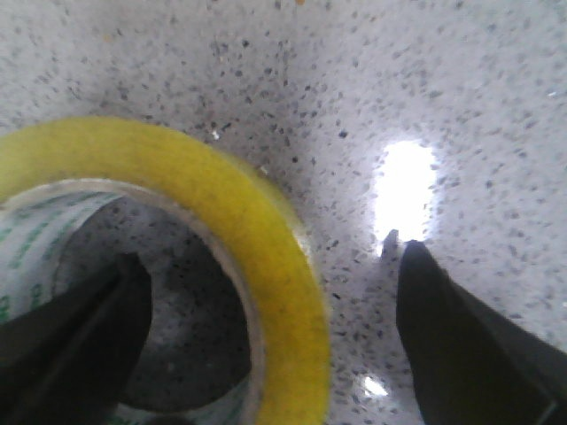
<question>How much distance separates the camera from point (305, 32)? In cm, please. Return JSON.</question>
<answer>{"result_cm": 14.6}</answer>
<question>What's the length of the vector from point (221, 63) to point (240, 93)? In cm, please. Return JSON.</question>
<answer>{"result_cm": 1.2}</answer>
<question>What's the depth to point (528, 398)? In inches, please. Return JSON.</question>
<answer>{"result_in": 2.6}</answer>
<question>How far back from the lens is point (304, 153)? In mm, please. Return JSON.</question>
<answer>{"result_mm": 145}</answer>
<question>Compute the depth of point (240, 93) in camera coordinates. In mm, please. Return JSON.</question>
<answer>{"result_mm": 148}</answer>
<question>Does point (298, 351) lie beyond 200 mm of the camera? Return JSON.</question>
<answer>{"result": false}</answer>
